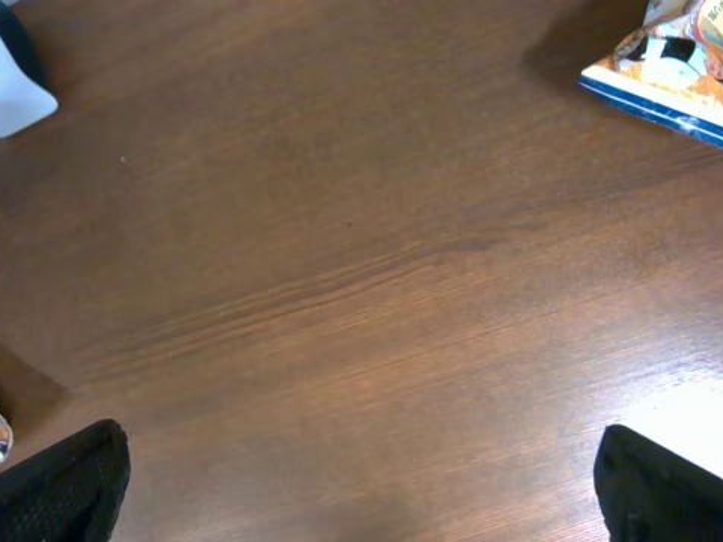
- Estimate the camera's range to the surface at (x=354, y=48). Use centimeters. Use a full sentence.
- The z-distance from the camera to the surface at (x=354, y=48) is 46.9 centimeters.
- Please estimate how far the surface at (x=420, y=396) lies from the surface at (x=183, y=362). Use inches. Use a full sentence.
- The distance of the surface at (x=420, y=396) from the surface at (x=183, y=362) is about 9.2 inches.
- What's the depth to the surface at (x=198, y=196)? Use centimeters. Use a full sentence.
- The surface at (x=198, y=196) lies at roughly 48.4 centimeters from the camera.
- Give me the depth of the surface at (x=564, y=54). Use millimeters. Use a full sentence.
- From the viewpoint of this photo, the surface at (x=564, y=54) is 443 millimeters away.
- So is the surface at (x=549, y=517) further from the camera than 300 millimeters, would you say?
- Yes.
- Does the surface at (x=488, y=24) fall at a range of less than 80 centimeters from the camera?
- Yes.
